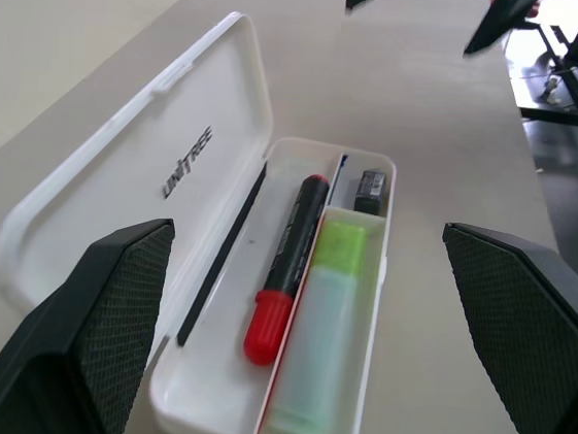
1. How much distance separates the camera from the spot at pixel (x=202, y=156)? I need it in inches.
7.7 inches
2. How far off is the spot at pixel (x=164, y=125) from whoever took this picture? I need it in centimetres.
16.8 centimetres
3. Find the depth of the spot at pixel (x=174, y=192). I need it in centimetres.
17.9 centimetres
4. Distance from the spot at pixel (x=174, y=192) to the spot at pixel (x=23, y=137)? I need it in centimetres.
23.3 centimetres
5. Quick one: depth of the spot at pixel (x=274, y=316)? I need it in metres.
0.194 metres
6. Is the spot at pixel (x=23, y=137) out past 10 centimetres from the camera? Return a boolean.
true
